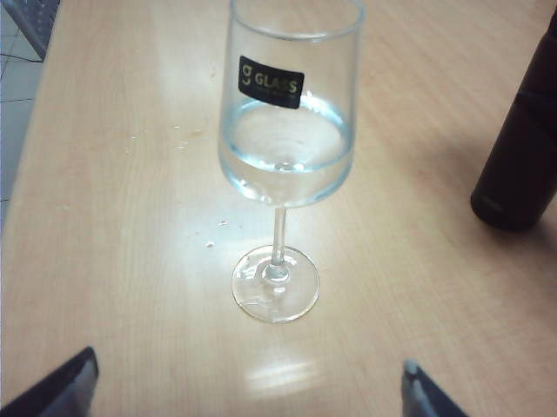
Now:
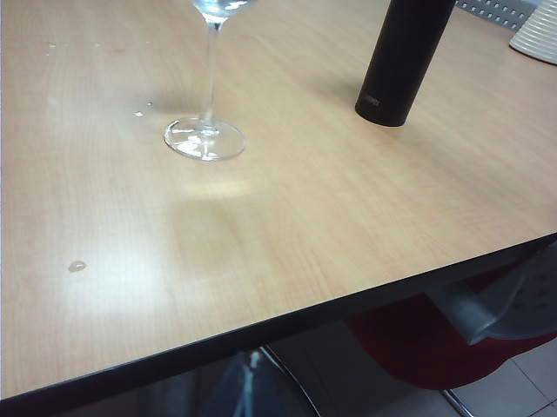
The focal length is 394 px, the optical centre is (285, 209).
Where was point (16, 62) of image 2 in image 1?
[96, 170]
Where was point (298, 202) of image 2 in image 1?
[374, 399]
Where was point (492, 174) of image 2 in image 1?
out of view
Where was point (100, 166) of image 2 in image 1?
[163, 343]
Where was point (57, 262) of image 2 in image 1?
out of view
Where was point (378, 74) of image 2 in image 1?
[497, 175]
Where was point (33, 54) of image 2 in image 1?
[112, 154]
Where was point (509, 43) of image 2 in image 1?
out of view
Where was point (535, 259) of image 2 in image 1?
out of view
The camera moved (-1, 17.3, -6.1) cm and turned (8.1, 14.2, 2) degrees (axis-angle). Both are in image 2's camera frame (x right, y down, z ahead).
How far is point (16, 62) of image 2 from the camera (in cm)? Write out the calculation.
Match in image 1: (96, 170)
Lens distortion: small
With the camera's turn undone = (96, 170) rotated by (-8.1, -14.2, -2) degrees = (-43, 234)
Parallax in y = 234 - 62 = 172 px
Pixels from centre = 234 - 209 = 25 px
Depth = (focal length * move down - pixels from centre * move ahead) / parallax = (394 * 17.3 - 25 * (-6.1)) / 172 = (6816.2 - (-152.5)) / 172 = 6968.7 / 172 = 40.5 cm
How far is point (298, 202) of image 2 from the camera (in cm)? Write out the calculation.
Match in image 1: (374, 399)
Lens distortion: small
With the camera's turn undone = (374, 399) rotated by (-8.1, -14.2, -2) degrees = (286, 465)
Parallax in y = 465 - 202 = 263 px
Pixels from centre = 465 - 209 = 256 px
Depth = (focal length * move down - pixels from centre * move ahead) / parallax = (394 * 17.3 - 256 * (-6.1)) / 263 = (6816.2 - (-1561.6)) / 263 = 8377.8 / 263 = 31.9 cm
